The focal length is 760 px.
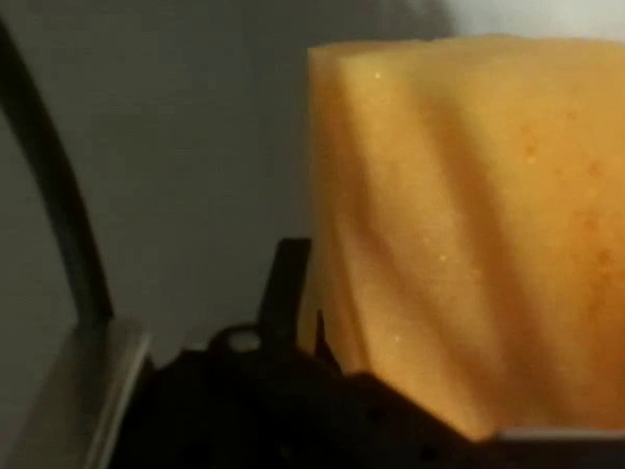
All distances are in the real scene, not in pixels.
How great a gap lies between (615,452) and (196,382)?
0.062 m

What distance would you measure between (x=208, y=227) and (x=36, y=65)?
0.356ft

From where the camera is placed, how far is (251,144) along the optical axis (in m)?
0.394

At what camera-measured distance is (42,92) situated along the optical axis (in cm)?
35.5

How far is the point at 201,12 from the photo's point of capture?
375mm

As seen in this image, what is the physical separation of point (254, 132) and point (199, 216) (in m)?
0.051

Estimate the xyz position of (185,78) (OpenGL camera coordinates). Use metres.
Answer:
(-0.062, 0.077, -0.377)

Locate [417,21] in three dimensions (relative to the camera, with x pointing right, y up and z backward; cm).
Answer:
(3.7, 7.4, -25.8)

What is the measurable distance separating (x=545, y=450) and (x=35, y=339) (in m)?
0.318

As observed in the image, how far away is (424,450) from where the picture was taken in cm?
8.7

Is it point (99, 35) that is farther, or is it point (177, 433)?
point (99, 35)

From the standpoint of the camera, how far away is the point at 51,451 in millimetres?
102

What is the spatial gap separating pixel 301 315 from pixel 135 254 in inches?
10.25

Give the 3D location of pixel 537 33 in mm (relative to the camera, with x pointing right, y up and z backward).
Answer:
(64, 57, -209)

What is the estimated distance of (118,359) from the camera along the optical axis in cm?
11.9

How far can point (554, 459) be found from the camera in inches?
3.55

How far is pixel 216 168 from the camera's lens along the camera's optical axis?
1.274ft

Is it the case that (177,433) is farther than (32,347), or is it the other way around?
(32,347)

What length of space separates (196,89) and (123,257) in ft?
0.291

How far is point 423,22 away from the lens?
255 mm

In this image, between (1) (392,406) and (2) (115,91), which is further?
(2) (115,91)
